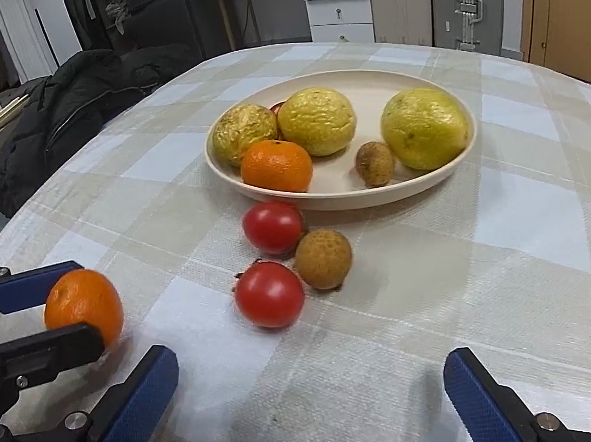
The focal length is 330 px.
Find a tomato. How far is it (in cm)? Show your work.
Location: (269, 293)
Opposite edges: (237, 275), (299, 314)
Span in pixels = √((299 − 237)² + (314 − 275)²) = 73 px
Physical span ≈ 3.3 cm
Depth = focal length × physical span ÷ span in pixels = 330 × 3.3 ÷ 73 = 14.9 cm
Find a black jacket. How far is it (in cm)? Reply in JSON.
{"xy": [62, 119], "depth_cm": 55.4}
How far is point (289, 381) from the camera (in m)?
0.136
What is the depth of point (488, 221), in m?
0.179
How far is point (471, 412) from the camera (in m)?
0.086
